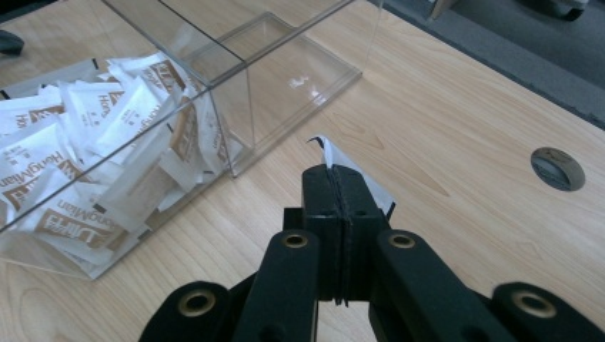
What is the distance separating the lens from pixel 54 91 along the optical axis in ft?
0.760

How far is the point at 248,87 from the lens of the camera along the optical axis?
0.689ft

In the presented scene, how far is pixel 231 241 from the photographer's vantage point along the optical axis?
244mm

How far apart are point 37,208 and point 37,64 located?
23.5 cm

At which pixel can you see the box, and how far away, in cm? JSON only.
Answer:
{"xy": [236, 79], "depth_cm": 18.9}

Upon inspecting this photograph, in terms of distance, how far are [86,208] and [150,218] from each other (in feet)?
0.154

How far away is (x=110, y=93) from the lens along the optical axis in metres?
0.233

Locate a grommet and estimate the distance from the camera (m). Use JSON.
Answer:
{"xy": [558, 168], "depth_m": 0.320}

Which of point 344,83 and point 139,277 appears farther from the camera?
point 344,83

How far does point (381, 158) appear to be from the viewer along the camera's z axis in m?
0.291

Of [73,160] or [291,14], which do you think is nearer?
[73,160]

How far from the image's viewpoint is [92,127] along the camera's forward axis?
0.216m

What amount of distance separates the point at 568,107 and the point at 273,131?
1.367 m

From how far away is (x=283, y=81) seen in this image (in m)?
0.241

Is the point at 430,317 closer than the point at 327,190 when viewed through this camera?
Yes

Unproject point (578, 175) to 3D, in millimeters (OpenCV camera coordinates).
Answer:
(269, 5, 299)

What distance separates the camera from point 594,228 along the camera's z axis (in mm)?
266

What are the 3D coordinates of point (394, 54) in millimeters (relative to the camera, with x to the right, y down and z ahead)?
(109, -137, 366)

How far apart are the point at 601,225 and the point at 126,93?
40.5 centimetres
